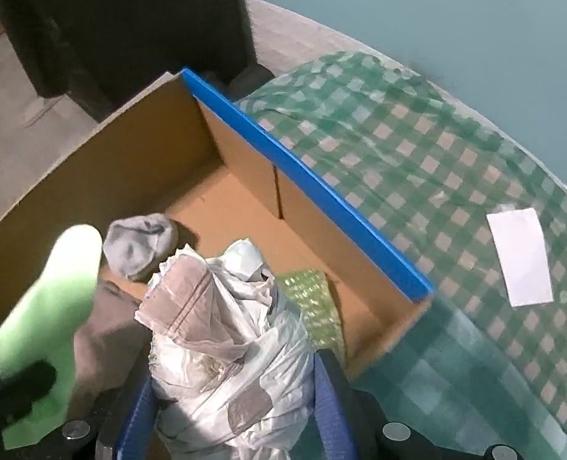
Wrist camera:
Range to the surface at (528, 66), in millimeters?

Estimated at 518 millimeters.

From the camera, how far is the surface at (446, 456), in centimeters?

Somewhere near 7.1 centimeters.

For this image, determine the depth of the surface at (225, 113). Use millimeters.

That's 244 millimeters.

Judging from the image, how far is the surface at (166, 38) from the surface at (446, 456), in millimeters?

It's about 941 millimeters.

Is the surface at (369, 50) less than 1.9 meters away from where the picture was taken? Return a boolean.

true

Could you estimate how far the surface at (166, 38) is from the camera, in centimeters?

Estimated at 79.7 centimeters.

